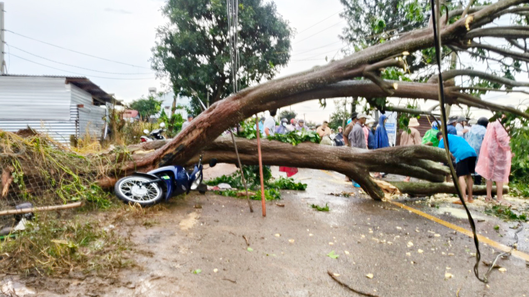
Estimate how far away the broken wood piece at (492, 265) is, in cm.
384.2
